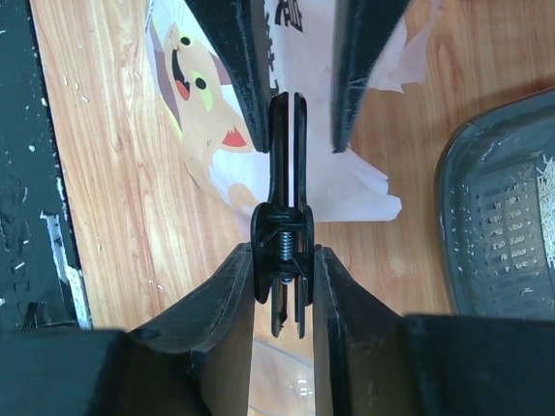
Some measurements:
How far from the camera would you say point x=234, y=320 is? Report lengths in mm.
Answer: Approximately 92 millimetres.
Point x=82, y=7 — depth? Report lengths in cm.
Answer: Approximately 37.0 centimetres.
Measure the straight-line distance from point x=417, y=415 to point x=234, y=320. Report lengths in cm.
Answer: Approximately 5.7 centimetres.
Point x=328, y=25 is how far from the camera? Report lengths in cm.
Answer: Approximately 21.0 centimetres.
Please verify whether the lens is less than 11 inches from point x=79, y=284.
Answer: No.
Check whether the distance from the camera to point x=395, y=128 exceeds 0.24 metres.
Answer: Yes.
